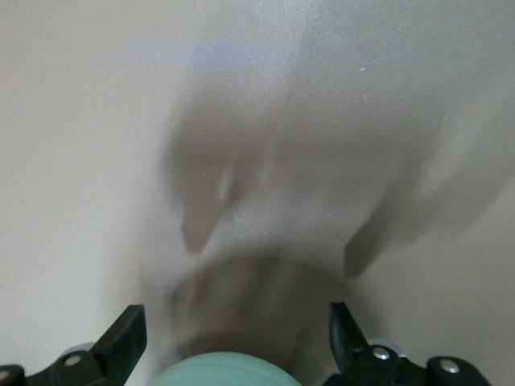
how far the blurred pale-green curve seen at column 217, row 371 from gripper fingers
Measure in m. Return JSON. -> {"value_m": 0.037}
